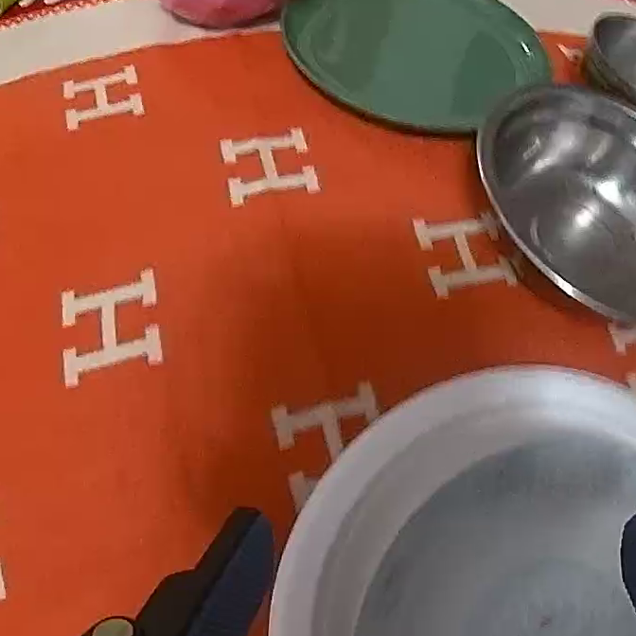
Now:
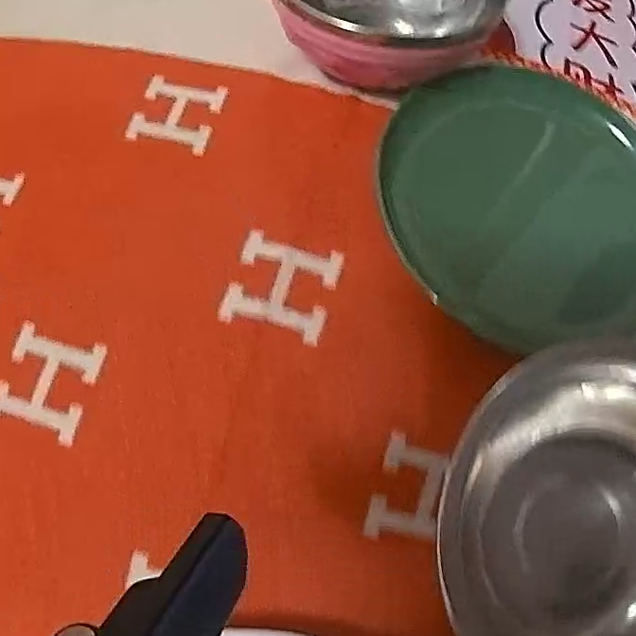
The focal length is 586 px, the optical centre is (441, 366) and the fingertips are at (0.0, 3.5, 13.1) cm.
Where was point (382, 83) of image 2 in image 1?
[262, 8]
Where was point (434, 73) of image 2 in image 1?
out of view
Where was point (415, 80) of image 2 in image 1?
out of view
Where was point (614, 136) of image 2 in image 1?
out of view
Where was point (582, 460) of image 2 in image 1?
[550, 187]
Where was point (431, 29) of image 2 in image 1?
out of view
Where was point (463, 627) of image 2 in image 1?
[571, 290]
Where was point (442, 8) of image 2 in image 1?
out of view
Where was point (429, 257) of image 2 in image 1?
[364, 101]
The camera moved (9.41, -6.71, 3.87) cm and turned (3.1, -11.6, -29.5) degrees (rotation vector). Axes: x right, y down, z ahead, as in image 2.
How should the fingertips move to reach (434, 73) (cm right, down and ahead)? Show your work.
Same point in image 1: out of view, so can't triangulate
Depth by eye ≈ 26.3 cm
Right of the camera ≈ -0.3 cm
Down from the camera ≈ -14.5 cm
From the fingertips = (right, down, depth) - fingertips = (-0.3, -14.5, 26.3) - (0.0, 3.5, 13.1) = (-0.3, -18.0, 13.2) cm
Between the fingers? no
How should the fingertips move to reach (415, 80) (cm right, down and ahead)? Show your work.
Same point in image 1: out of view, so can't triangulate
Depth by eye ≈ 26.5 cm
Right of the camera ≈ -1.3 cm
Down from the camera ≈ -14.1 cm
From the fingertips = (right, down, depth) - fingertips = (-1.3, -14.1, 26.5) - (0.0, 3.5, 13.1) = (-1.3, -17.6, 13.4) cm
Between the fingers? no
